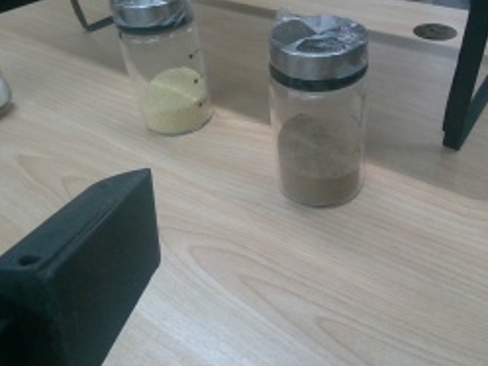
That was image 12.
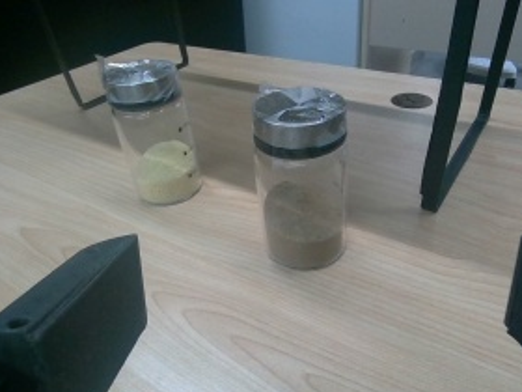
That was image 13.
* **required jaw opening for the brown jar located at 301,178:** 6.6 centimeters.
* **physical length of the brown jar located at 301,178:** 13.7 centimeters.
